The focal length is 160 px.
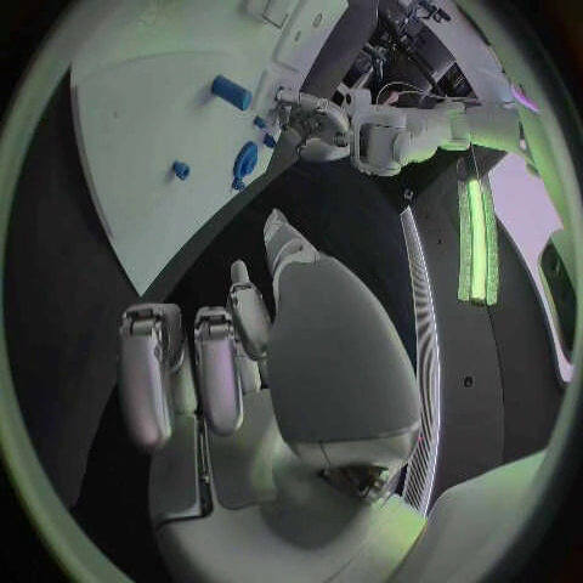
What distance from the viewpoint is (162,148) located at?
0.098 meters

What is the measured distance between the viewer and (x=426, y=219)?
190.7 centimetres

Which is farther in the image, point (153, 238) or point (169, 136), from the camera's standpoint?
point (153, 238)

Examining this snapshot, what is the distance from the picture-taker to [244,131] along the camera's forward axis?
21.0 cm

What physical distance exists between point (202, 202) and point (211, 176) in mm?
37

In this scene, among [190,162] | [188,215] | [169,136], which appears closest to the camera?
[169,136]

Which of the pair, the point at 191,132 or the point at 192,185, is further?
the point at 192,185

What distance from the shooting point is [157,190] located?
4.80 inches

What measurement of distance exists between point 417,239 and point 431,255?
0.431 metres

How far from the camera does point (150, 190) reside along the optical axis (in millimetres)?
112

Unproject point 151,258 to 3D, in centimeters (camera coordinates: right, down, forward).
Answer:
(-17.7, -3.6, 17.1)

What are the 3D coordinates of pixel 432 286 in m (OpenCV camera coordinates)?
(1.716, -0.058, 1.480)

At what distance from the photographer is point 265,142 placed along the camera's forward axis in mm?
294

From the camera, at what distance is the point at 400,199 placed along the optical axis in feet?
8.100

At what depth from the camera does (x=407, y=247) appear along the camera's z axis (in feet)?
6.891

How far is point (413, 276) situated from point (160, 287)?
95.34 inches

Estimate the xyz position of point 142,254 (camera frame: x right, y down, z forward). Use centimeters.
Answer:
(-17.1, -3.6, 15.0)

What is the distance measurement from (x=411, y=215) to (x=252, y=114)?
3191 millimetres

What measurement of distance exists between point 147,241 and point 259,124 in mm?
221

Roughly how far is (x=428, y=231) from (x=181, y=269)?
2.829 meters

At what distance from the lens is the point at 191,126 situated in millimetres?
113

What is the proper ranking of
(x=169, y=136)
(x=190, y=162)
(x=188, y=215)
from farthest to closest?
(x=188, y=215) → (x=190, y=162) → (x=169, y=136)

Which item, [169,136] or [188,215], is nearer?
[169,136]
